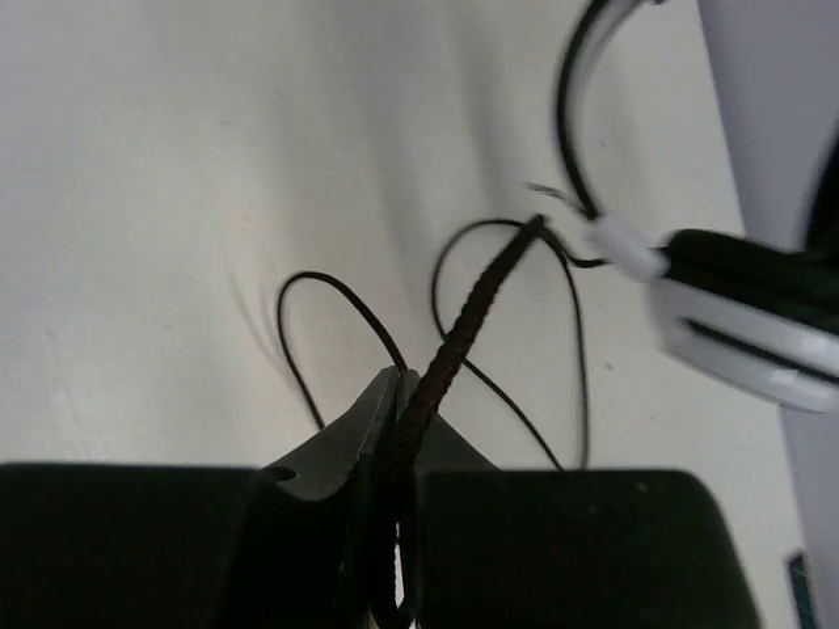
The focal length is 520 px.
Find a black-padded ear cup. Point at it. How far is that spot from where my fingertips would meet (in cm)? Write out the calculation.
Where the fingertips would meet: at (398, 379), depth ≈ 14.9 cm
Black-padded ear cup: at (784, 285), depth ≈ 17.5 cm
Forward = object depth - fingertip depth = 17.5 - 14.9 = 2.6 cm
Right of the fingertips ≈ 13.2 cm
Down from the fingertips ≈ -2.9 cm
Distance = √(forward² + right² + down²) = √(2.6² + 13.2² + (-2.9)²) = 13.8 cm
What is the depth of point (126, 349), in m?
0.325
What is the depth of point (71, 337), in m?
0.314
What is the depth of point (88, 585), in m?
0.029
